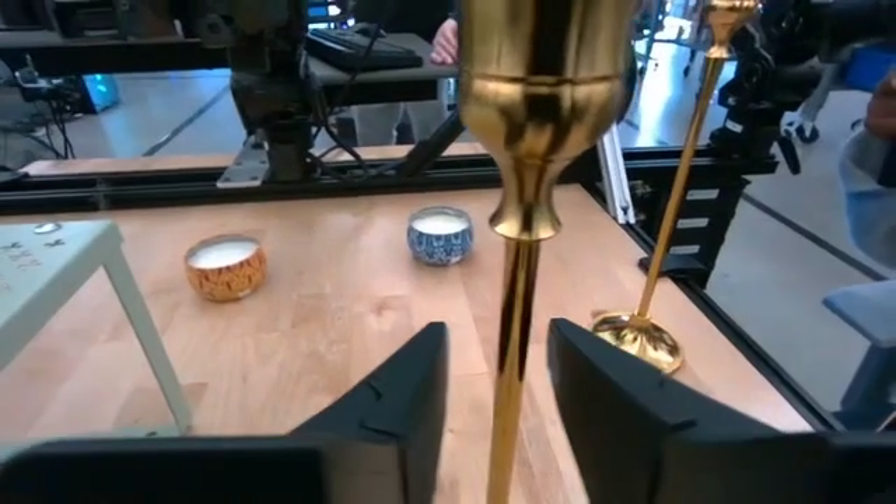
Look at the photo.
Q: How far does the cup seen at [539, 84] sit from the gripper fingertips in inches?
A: around 2.6 inches
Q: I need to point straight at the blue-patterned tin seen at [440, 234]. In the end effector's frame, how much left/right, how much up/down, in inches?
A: left: 0.8 inches, down: 2.5 inches
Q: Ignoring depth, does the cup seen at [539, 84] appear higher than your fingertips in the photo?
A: yes
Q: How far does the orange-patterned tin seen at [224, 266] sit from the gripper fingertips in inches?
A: around 12.2 inches
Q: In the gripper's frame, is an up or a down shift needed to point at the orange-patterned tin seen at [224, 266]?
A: down
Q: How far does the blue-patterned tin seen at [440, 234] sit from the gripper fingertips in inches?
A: around 11.5 inches
